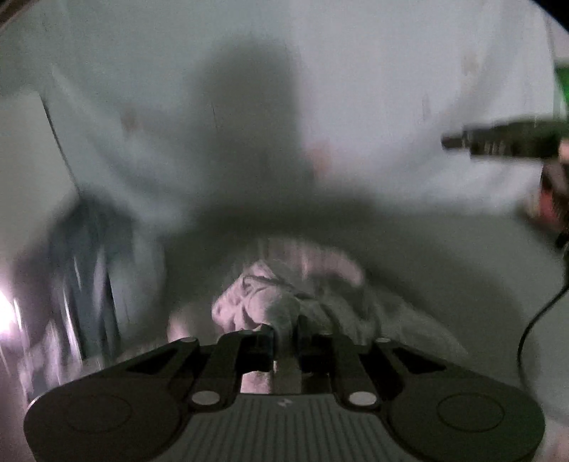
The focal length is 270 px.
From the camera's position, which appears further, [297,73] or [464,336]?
[297,73]

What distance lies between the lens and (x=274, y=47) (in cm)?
42.6

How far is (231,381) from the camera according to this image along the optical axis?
0.226 feet

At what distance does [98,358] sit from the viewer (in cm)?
30.8

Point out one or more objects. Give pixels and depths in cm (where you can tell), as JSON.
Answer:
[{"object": "sheet", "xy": [356, 89], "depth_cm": 47.2}, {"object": "cloth", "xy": [284, 299]}]

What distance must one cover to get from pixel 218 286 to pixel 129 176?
1.363ft

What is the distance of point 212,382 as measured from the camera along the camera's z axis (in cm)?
6.8

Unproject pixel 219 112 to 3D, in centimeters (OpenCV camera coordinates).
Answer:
(-13.9, -31.6, 50.6)

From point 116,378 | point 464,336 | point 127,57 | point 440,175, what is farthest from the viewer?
point 440,175

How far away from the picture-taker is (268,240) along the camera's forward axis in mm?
544

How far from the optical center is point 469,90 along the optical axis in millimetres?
437

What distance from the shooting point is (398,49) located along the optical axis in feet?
1.343

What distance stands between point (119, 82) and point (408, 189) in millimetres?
764

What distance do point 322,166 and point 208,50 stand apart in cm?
37.3

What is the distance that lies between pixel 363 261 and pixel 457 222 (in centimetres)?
28.7

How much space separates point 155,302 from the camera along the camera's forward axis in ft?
1.407

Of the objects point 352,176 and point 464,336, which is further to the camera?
point 352,176

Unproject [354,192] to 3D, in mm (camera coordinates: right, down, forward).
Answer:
(170, -160, 618)
